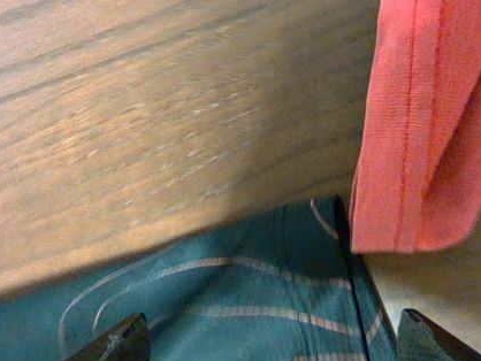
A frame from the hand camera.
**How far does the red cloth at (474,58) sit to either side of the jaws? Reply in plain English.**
Looks like 5 cm right.

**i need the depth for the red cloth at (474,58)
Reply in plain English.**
Approximately 9 cm.

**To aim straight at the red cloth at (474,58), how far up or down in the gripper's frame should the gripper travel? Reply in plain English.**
Go 7 cm up.

